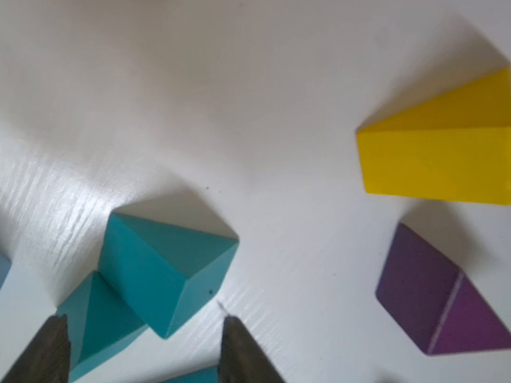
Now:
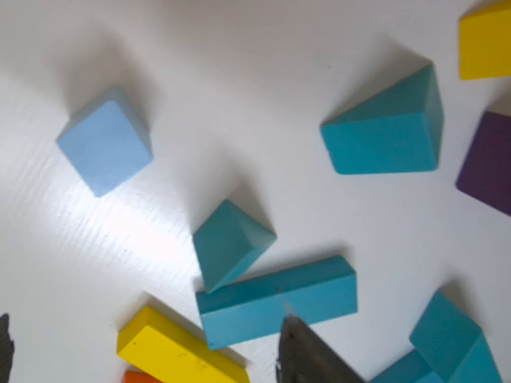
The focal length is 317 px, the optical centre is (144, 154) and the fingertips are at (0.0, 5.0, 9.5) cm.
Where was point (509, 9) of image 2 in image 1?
[406, 131]
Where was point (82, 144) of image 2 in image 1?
out of view
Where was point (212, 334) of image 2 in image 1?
out of view
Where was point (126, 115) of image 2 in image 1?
out of view
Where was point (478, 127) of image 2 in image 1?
[393, 238]
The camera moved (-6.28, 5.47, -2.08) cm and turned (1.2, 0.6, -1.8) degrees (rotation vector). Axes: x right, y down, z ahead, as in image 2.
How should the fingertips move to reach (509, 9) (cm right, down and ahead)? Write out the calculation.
Same point in image 1: (406, 131)
Lens distortion: small
Without the rotation = (406, 131) rotated by (-1.2, -0.6, 1.8) degrees = (401, 146)
Shift in y = 146 - 9 = 137 px
Pixels from centre = 146 - 154 = -8 px
Depth = (focal length × move down - pixels from centre × move ahead) / shift = (317 × 5.47 - (-8) × (-2.08)) / 137 = (1733.99 - 16.64) / 137 = 1717.35 / 137 = 12.5 cm
Right of the camera ≈ 14.4 cm
Down from the camera ≈ -5.3 cm
From the fingertips = (right, down, depth) - fingertips = (14.4, -5.3, 12.5) - (0.0, 5.0, 9.5) = (14.4, -10.3, 3.0) cm
Between the fingers? no
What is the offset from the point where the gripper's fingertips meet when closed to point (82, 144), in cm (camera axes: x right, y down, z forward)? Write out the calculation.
Same point in image 1: out of view, so can't triangulate
Estimated depth ≈ 12.6 cm
Right of the camera = (x - centre x) × depth / focal length = (82 - 144) × 12.6 / 317 = -2.5 cm
Down from the camera = (y - centre y) × depth / focal length = (144 - 154) × 12.6 / 317 = -0.4 cm
From the fingertips = (right, down, depth) - fingertips = (-2.5, -0.4, 12.6) - (0.0, 5.0, 9.5) = (-2.5, -5.4, 3.1) cm
Between the fingers? no
